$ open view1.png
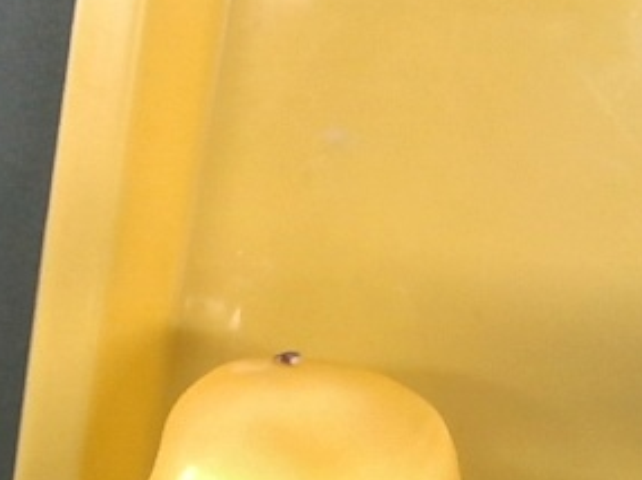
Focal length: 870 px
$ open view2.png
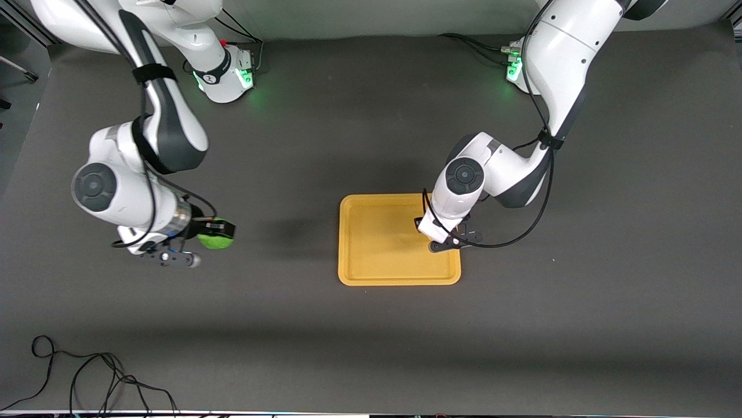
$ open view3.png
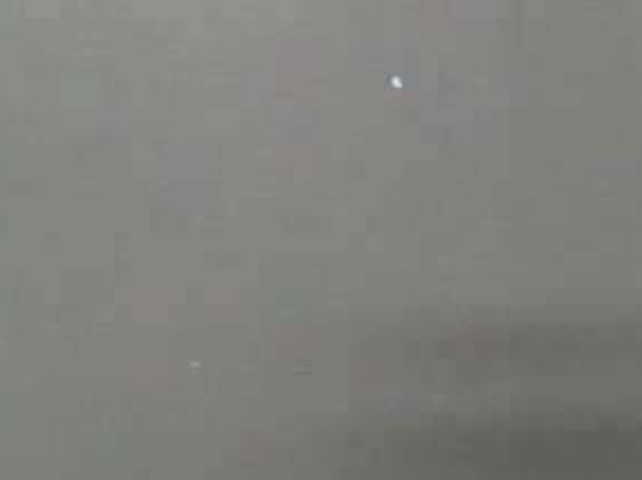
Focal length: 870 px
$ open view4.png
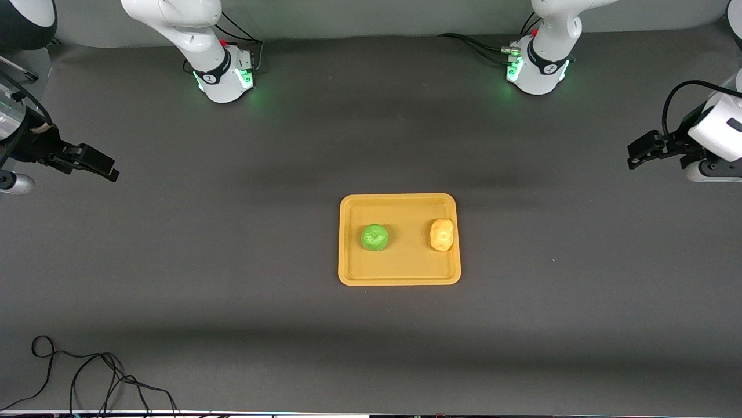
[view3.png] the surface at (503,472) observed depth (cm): 56.2
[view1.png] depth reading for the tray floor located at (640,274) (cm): 19.6
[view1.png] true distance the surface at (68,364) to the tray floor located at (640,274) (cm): 12.7
